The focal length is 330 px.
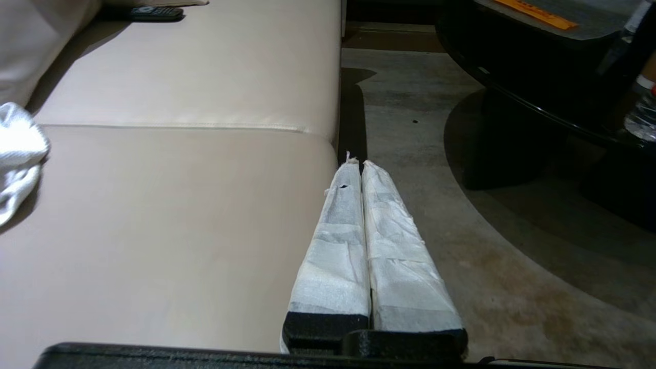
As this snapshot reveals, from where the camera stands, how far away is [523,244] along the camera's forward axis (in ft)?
2.92

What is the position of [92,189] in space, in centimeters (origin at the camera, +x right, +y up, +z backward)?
(-29.2, 0.1, -40.8)

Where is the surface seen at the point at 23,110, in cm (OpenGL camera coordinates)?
(-45.1, 11.8, -48.8)

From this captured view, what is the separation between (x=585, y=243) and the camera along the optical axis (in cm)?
89.9

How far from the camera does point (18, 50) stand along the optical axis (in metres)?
0.53

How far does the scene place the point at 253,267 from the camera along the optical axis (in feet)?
1.12

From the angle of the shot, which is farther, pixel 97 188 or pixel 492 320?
pixel 492 320

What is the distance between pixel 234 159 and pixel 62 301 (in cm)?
24.3

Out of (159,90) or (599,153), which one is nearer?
(159,90)

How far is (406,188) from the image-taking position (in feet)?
3.33

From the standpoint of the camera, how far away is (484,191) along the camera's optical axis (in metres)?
1.02

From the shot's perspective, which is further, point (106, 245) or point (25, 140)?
point (25, 140)

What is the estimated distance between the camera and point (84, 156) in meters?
0.45

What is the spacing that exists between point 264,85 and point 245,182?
0.24 meters

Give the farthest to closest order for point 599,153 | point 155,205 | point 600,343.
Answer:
1. point 599,153
2. point 600,343
3. point 155,205

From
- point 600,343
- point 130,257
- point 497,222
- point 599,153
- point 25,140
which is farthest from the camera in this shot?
point 599,153

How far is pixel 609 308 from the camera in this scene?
30.61 inches

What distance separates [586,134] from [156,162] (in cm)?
65.4

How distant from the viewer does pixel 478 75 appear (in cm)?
64.6

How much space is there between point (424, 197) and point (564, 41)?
0.51 metres

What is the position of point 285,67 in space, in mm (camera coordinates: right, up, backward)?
(-81, 234, -632)

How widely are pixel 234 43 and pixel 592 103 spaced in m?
0.69

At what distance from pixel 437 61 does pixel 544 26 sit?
0.81 meters
